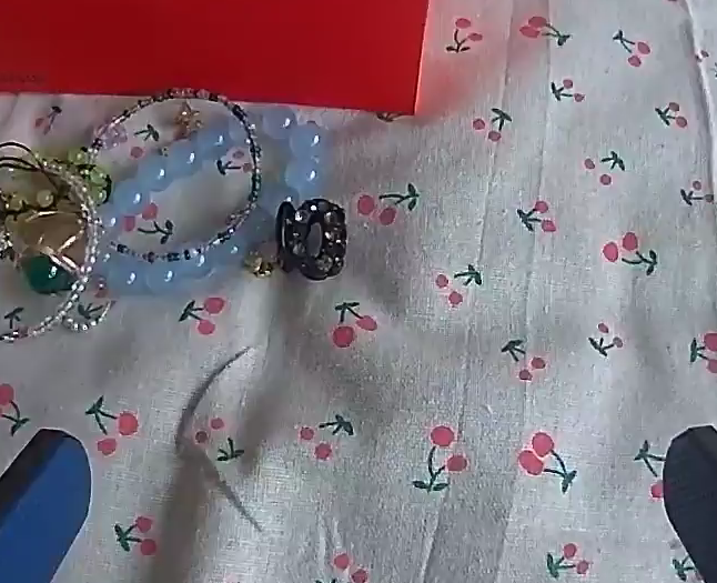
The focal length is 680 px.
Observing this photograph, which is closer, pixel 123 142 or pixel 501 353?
pixel 501 353

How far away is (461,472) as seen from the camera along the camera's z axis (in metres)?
0.174

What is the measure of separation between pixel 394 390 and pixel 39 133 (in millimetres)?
155

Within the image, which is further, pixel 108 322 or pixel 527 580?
pixel 108 322

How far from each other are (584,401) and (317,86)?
12.8 centimetres

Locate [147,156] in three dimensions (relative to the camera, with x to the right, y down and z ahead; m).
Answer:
(-0.072, -0.045, 0.220)

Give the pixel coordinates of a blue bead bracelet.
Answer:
(226,205)

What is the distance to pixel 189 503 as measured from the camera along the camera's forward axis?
0.562 feet

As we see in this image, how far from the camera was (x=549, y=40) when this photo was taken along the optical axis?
0.751 feet

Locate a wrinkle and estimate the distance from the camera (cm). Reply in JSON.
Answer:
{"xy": [214, 443], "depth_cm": 17.9}

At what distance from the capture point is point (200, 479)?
174 mm

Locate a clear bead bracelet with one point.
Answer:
(3, 318)

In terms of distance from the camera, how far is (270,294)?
0.204 m

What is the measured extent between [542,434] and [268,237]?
3.97 inches

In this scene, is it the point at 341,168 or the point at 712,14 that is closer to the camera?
the point at 341,168

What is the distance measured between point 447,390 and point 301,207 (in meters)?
0.070

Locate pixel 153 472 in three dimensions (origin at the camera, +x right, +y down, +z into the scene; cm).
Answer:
(-5.6, 5.0, 17.8)

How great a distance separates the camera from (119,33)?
196mm

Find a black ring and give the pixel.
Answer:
(313,239)

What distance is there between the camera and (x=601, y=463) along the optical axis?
7.02 inches

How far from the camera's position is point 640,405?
186 millimetres

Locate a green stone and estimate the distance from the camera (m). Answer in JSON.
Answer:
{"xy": [46, 267], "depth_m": 0.195}
